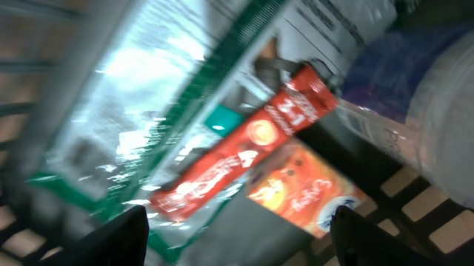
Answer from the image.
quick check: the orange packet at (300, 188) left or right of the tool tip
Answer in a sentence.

To line up with the orange packet at (300, 188), the gripper must shift right.

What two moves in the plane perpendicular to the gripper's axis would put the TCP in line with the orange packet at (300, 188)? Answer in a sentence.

The alignment correction needed for the orange packet at (300, 188) in the gripper frame is 1.6 inches right and 1.2 inches down.

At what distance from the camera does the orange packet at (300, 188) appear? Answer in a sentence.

The picture puts the orange packet at (300, 188) at a depth of 6.3 inches.

